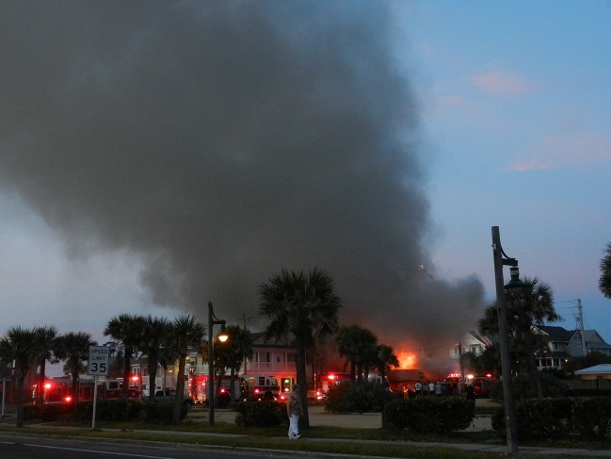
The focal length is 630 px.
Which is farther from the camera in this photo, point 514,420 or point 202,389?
point 202,389

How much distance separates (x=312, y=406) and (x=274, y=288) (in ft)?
93.6

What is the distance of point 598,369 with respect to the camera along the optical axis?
53.2 meters

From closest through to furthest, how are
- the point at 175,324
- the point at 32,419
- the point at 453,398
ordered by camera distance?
the point at 453,398 → the point at 175,324 → the point at 32,419

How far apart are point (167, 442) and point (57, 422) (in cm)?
1577

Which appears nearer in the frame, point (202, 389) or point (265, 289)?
point (265, 289)

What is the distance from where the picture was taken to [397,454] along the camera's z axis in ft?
52.5

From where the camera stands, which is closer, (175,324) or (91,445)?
(91,445)

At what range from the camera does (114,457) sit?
17166 mm

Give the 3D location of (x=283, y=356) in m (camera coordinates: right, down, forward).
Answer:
(-2.77, 16.26, 79.87)

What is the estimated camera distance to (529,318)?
42948 millimetres

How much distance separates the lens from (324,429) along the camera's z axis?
23.8m

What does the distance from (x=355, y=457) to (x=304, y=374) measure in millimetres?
9545

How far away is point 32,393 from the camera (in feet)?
220

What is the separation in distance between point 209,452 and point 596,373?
149ft

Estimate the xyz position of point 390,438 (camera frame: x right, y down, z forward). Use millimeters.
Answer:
(2668, 6587, 19688)

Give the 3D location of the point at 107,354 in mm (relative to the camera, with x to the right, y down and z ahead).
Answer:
(-8751, 5549, 27664)

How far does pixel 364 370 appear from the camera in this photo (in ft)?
229

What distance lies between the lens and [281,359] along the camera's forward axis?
79.4 metres

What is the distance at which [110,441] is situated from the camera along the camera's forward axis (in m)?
23.8

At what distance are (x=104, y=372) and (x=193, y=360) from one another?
48.0 metres

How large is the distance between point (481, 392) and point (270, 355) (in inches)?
1218

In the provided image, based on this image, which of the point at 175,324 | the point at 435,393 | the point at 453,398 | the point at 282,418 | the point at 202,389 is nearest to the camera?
the point at 453,398
